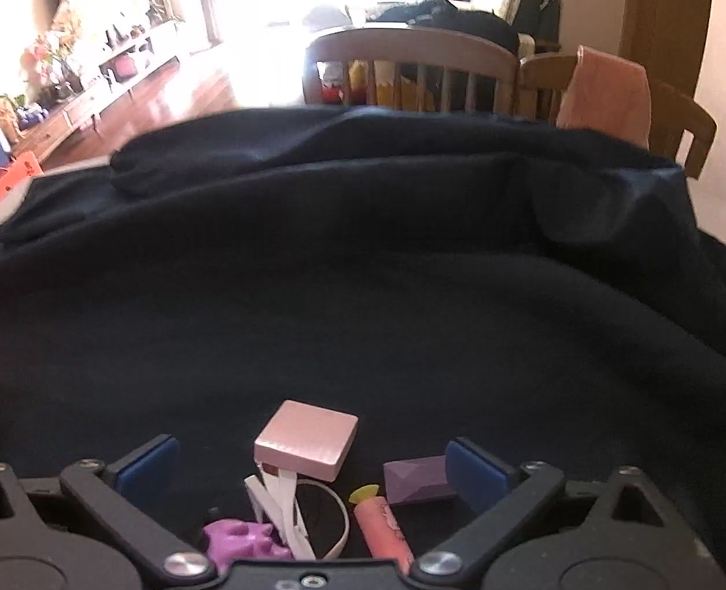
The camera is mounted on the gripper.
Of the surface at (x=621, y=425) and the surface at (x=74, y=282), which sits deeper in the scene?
the surface at (x=74, y=282)
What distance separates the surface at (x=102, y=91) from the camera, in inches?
98.5 inches
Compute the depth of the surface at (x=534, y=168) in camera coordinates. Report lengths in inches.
11.0 inches
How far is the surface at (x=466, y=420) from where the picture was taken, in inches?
8.5 inches
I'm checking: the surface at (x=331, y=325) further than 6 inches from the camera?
yes
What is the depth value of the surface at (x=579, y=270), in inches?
10.4 inches
